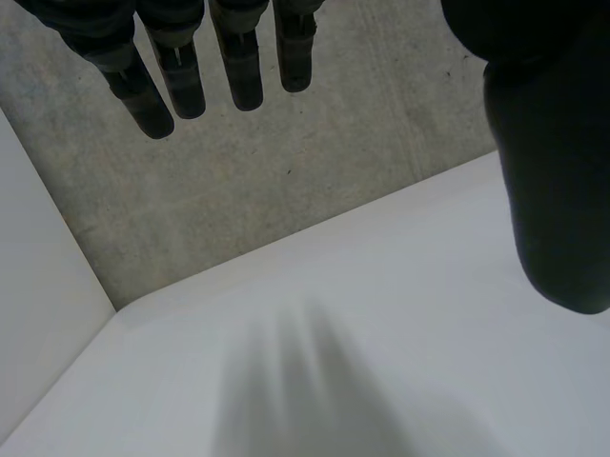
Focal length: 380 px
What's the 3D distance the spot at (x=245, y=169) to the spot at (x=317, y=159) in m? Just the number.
0.120

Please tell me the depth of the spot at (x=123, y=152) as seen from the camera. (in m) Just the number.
0.578

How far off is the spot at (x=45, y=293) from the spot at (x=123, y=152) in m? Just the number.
0.233

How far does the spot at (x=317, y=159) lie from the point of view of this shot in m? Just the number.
0.618

